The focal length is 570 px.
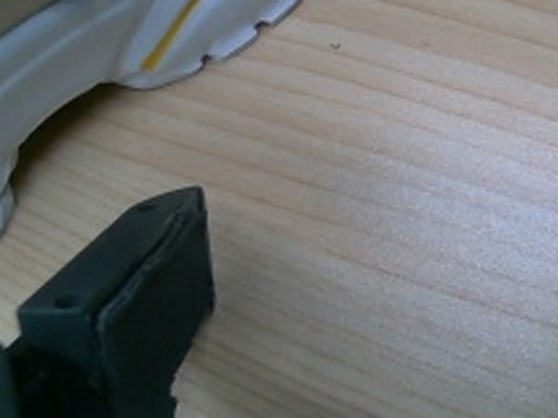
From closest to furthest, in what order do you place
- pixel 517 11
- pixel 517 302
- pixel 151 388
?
pixel 151 388 < pixel 517 302 < pixel 517 11

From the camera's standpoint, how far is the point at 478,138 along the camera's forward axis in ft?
0.37

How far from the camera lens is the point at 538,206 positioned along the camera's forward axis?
0.10 meters

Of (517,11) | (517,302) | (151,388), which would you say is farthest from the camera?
(517,11)

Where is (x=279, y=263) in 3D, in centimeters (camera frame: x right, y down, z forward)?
(0.0, 1.0, 11.0)

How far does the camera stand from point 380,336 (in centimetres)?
10.1

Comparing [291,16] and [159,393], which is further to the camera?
[291,16]

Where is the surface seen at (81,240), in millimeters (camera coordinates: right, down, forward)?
(-38, 6, 120)

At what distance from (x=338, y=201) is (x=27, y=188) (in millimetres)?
65

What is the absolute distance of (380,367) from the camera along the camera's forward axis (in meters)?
0.10

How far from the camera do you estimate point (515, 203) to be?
10.6 cm

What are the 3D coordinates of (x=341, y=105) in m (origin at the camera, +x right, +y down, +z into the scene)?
(0.014, -0.023, 0.123)

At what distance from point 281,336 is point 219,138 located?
0.148 ft

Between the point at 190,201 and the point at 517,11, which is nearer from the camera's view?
the point at 190,201

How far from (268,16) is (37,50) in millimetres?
51

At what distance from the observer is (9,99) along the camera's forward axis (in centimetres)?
10.9

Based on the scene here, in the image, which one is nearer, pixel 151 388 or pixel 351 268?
pixel 151 388

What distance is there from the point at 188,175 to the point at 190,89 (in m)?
0.02

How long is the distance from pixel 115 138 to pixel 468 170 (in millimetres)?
76

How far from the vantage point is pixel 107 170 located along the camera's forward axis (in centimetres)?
12.6

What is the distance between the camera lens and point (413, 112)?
11.9 cm

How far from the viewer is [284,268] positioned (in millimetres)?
110
